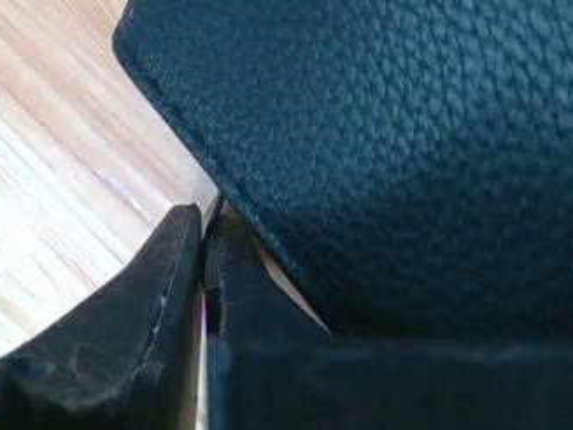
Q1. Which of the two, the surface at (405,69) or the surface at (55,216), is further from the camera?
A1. the surface at (55,216)

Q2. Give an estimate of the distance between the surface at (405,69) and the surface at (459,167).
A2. 0.015 m

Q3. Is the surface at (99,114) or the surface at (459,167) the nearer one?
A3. the surface at (459,167)

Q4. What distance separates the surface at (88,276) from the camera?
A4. 0.174 m

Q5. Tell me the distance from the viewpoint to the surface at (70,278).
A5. 0.177 m

